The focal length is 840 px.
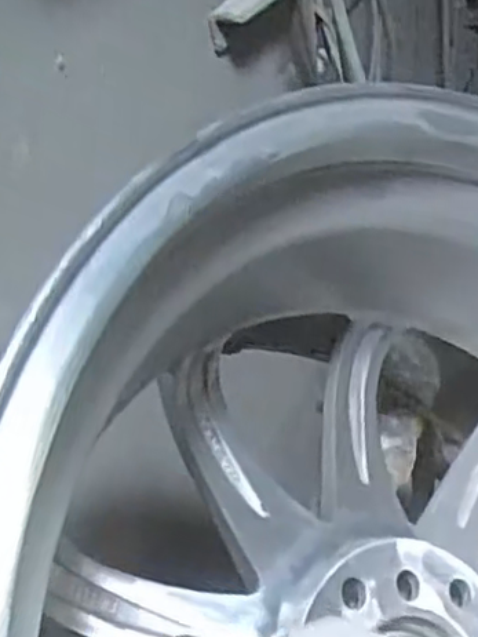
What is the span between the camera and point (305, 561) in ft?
1.413

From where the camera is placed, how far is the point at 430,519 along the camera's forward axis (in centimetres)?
49.5

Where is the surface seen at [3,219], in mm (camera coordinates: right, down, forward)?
(-148, -63, 555)

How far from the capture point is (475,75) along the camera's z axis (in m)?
1.408

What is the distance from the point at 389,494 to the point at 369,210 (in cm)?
17.4

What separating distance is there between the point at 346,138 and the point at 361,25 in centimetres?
56.8

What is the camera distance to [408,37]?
1.294m

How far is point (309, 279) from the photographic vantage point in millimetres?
429

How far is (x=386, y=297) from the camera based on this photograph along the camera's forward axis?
474 millimetres

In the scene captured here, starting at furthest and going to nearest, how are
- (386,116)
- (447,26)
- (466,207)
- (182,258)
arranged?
1. (447,26)
2. (466,207)
3. (386,116)
4. (182,258)

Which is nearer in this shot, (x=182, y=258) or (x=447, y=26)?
(x=182, y=258)

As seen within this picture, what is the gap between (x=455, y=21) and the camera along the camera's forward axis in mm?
1296

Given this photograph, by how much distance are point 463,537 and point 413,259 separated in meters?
0.169

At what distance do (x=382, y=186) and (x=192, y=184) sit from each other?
0.133 metres

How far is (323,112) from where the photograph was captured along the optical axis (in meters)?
0.346

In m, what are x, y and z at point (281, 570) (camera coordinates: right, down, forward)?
(0.022, 0.123, 0.426)

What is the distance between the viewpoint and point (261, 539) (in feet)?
1.419

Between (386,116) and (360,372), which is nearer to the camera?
(386,116)

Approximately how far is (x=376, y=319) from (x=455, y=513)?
0.128 metres

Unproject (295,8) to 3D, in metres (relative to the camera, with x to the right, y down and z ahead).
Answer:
(0.050, -0.274, 0.731)

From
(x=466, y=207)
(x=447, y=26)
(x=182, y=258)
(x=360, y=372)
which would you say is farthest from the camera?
(x=447, y=26)

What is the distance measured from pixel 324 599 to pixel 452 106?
0.242 m
